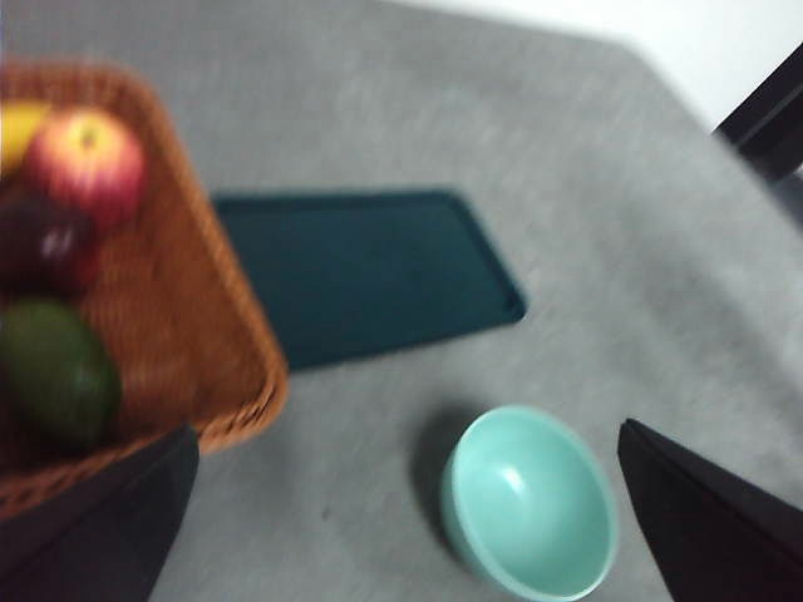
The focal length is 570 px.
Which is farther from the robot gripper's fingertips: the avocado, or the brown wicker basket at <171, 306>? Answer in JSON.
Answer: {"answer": "brown wicker basket"}
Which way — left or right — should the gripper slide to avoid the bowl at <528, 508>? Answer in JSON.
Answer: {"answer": "left"}
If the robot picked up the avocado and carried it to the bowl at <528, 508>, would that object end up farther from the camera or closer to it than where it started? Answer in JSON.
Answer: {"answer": "farther"}
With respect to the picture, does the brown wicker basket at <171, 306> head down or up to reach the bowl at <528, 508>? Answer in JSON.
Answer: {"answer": "down"}
